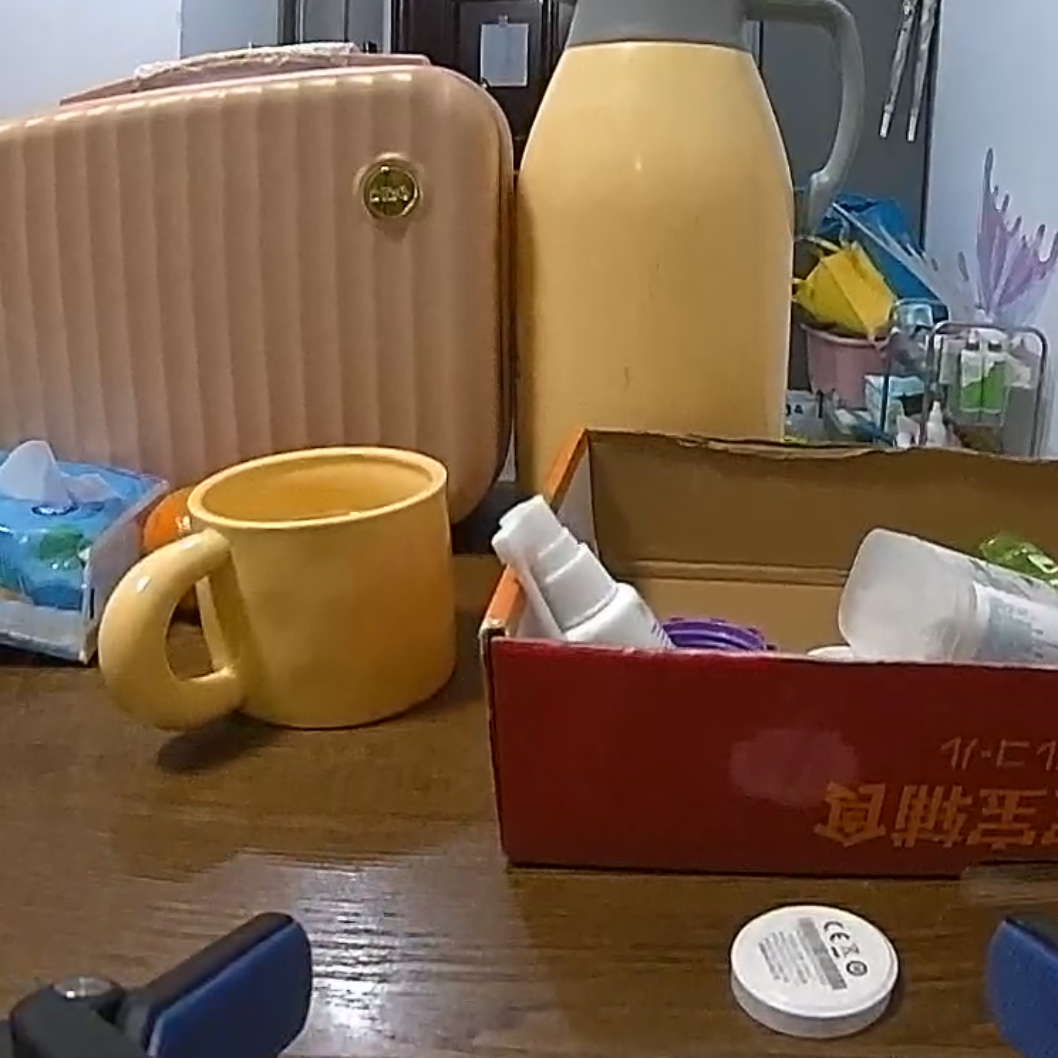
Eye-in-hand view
Of the red cardboard box and the yellow thermos jug, the more remote from the camera is the yellow thermos jug.
The round white puck measures 4.0 cm across.
In this photo, of the peach ribbed case and the round white puck, the more distant one is the peach ribbed case.
